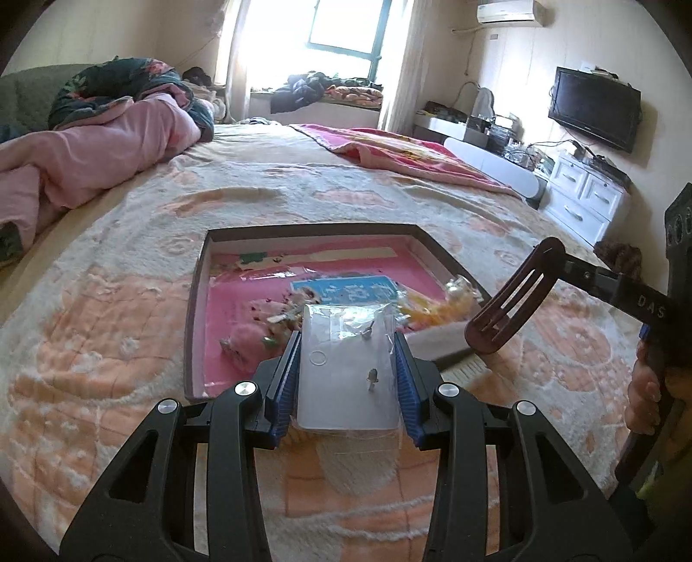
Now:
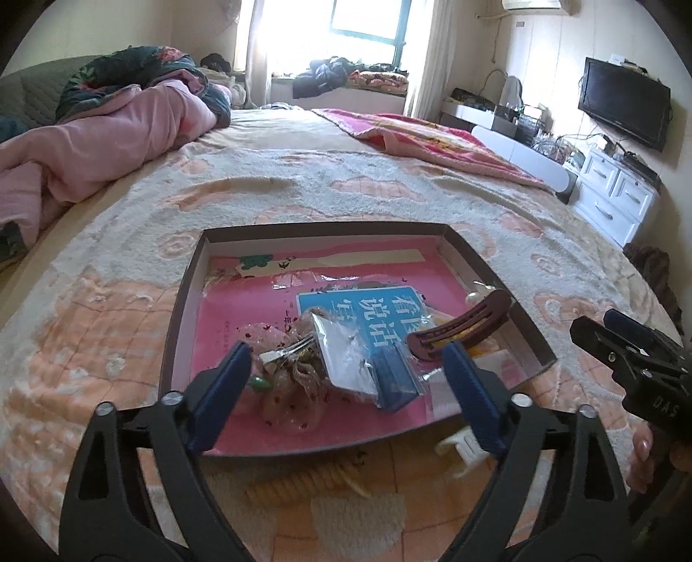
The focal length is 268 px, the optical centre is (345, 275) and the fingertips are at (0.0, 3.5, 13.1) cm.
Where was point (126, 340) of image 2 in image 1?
[139, 324]
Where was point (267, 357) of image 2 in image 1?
[272, 319]
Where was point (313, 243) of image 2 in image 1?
[302, 242]
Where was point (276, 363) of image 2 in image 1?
[280, 324]
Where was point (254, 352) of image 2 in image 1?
[261, 320]
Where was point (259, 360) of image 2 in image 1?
[265, 324]
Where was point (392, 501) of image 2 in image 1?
[384, 443]
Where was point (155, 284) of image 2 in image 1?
[161, 278]
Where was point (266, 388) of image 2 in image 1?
[273, 345]
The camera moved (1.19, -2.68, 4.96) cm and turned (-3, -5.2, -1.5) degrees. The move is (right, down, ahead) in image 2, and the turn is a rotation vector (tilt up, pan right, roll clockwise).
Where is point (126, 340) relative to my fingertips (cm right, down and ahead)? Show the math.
Match in image 1: (139, 324)
Lens distortion: too large to triangulate
Estimated depth ≈ 17.8 cm
Right of the camera ≈ -20.1 cm
Down from the camera ≈ 6.0 cm
Offset = (right, down, depth) - fingertips = (-20.1, 6.0, 17.8) - (0.0, 3.5, 13.1) = (-20.1, 2.5, 4.7) cm
Between the fingers? no
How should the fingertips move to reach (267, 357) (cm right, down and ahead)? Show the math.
Match in image 1: (272, 319)
Lens distortion: small
Without the rotation = (272, 319) rotated by (3, 5.2, 1.5) degrees = (297, 302)
Disparity in y = 302 - 357 = -55 px
Pixels from centre = 302 - 275 = 27 px
Depth = (focal length · move down - pixels from centre · move ahead) / disparity = (268 · (-2.68) - 27 · 4.96) / (-55) = (-718.24 - 133.92) / (-55) = -852.16 / (-55) = 15.5 cm
Right of the camera ≈ -4.8 cm
Down from the camera ≈ 5.1 cm
Offset = (right, down, depth) - fingertips = (-4.8, 5.1, 15.5) - (0.0, 3.5, 13.1) = (-4.8, 1.6, 2.4) cm
Between the fingers? no
